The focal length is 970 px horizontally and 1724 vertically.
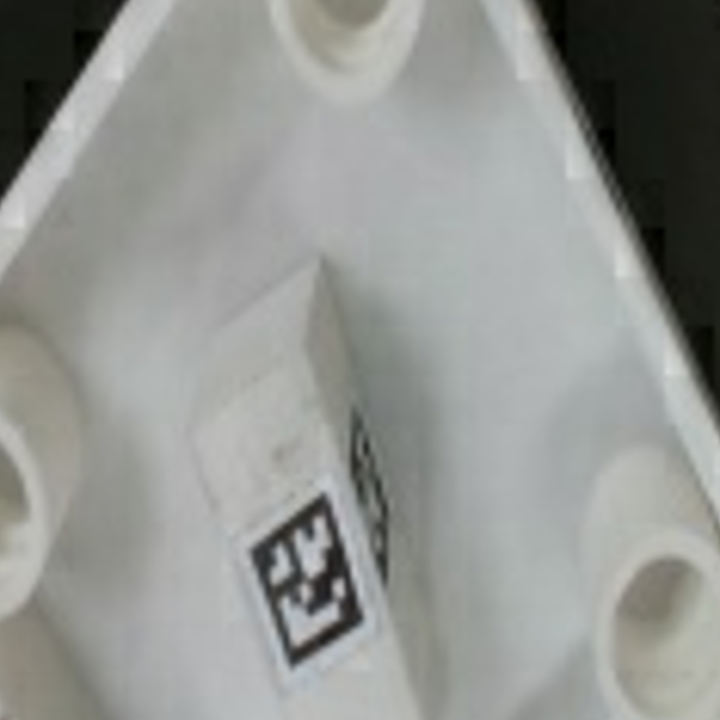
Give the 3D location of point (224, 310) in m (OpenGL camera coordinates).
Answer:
(-0.033, 0.007, -0.238)

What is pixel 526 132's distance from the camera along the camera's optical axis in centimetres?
22.5

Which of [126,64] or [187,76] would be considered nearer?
[126,64]

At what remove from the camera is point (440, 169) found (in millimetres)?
228

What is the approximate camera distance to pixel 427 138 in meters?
0.226

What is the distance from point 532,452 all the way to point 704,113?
61mm

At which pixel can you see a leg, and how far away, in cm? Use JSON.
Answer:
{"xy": [661, 550], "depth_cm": 21.8}

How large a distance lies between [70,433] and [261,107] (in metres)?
0.065

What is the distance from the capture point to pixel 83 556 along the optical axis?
0.841ft

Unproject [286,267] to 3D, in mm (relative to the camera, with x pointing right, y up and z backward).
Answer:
(-18, 13, -236)

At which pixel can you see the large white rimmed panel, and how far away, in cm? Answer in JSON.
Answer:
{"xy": [144, 193], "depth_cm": 23.3}

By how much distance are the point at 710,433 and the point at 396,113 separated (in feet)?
0.264

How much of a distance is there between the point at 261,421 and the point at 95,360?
0.058m

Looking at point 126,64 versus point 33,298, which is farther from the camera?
point 33,298

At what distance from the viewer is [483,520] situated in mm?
248

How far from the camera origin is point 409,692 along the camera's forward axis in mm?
223

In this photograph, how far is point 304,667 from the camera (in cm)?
22.2

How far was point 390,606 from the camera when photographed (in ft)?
0.720

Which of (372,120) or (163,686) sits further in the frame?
(163,686)
